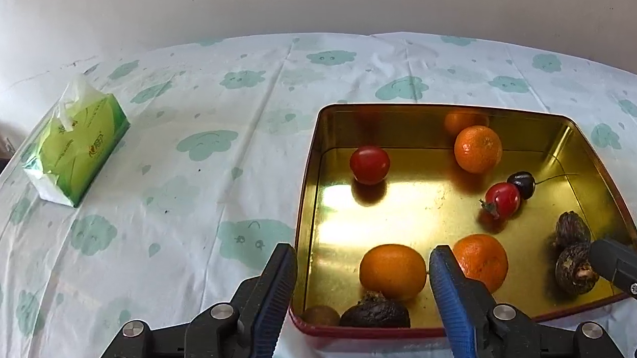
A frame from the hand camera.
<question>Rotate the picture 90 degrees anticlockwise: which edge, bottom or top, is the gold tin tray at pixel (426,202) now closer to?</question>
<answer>top</answer>
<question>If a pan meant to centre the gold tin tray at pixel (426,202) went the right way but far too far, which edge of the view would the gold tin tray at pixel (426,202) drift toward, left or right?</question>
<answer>left</answer>
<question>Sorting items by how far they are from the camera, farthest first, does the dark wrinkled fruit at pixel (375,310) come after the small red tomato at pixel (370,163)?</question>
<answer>yes</answer>
